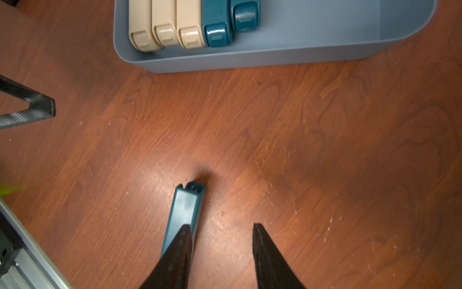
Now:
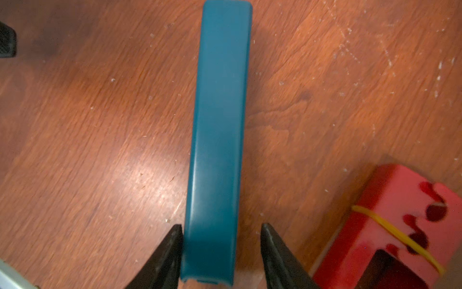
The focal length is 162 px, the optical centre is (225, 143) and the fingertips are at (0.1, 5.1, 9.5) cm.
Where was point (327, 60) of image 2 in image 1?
[254, 203]
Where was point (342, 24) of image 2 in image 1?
[266, 179]
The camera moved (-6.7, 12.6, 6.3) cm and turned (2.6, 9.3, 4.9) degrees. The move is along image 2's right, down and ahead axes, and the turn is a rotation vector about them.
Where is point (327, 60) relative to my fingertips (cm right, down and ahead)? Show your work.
In image 1: (254, 203)
Lens distortion: small, but non-square pixels can throw off triangulation
Depth by eye ≈ 11.8 cm
Right of the camera ≈ 7.5 cm
Down from the camera ≈ -5.6 cm
Offset = (right, down, depth) - fingertips = (7.5, -5.6, 11.8) - (0.1, 5.1, 9.5) = (7.4, -10.7, 2.3) cm
Between the fingers? no
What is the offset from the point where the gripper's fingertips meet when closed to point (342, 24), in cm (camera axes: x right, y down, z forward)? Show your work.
In image 1: (266, 179)
Lens distortion: small
Corrected for the turn = (266, 179) rotated by (-2.6, -9.3, -4.9) degrees = (242, 183)
Parallax in y = 183 - 24 = 159 px
Pixels from centre = 183 - 143 = 40 px
Depth = (focal length · move down - pixels from centre · move ahead) / parallax = (162 · 12.6 - 40 · 6.3) / 159 = (2041.2 - 252) / 159 = 1789.2 / 159 = 11.3 cm
Right of the camera ≈ 8.2 cm
Down from the camera ≈ -7.7 cm
Offset = (right, down, depth) - fingertips = (8.2, -7.7, 11.3) - (0.1, 5.1, 9.5) = (8.1, -12.8, 1.8) cm
Between the fingers? no
